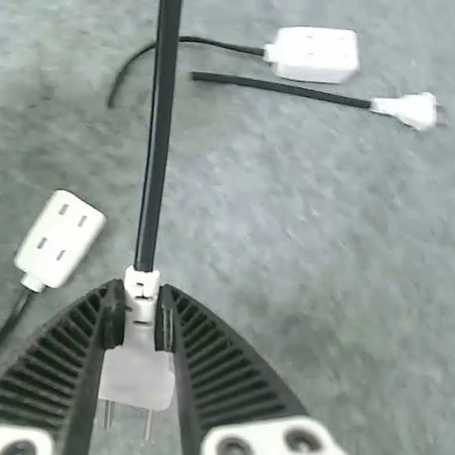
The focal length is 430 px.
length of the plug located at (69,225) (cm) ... 5.8
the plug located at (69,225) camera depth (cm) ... 23.3
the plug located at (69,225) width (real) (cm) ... 3.2
